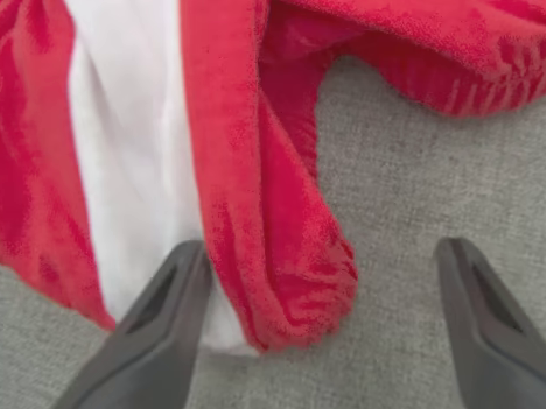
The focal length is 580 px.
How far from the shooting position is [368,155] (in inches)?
5.11

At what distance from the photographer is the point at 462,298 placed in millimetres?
89

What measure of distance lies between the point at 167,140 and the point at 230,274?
2.5cm

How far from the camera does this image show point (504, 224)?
0.12 m

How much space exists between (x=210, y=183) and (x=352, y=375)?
0.172 feet

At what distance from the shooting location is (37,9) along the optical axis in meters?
0.11

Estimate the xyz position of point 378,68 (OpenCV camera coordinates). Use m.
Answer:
(0.023, -0.030, 0.126)

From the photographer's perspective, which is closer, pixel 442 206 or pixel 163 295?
pixel 163 295

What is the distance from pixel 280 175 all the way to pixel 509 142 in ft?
0.19

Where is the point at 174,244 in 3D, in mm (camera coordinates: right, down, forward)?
(-17, 7, 101)

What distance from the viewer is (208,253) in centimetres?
9.6

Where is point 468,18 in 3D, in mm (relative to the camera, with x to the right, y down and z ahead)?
(34, -32, 98)

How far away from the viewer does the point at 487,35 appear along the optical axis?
0.10 meters

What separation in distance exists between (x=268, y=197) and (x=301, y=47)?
3.2 centimetres

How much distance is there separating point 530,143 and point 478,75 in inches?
1.05

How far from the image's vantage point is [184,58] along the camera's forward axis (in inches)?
3.65

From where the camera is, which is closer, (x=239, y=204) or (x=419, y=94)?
(x=239, y=204)

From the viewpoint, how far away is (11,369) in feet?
0.44

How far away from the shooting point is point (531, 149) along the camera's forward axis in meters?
0.12

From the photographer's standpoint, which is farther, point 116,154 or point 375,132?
point 375,132

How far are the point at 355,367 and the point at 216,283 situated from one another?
3.7 cm
